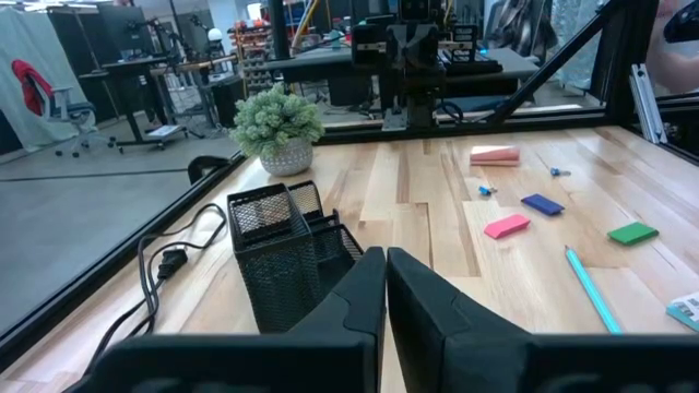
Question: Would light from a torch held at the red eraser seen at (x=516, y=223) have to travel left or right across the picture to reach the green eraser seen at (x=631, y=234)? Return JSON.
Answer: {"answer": "right"}

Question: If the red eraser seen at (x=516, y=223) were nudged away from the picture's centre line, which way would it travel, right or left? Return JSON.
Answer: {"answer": "right"}

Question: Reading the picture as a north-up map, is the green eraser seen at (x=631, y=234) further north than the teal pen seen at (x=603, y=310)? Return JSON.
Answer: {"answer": "yes"}

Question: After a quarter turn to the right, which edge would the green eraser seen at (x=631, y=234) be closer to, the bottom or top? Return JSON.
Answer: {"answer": "bottom"}

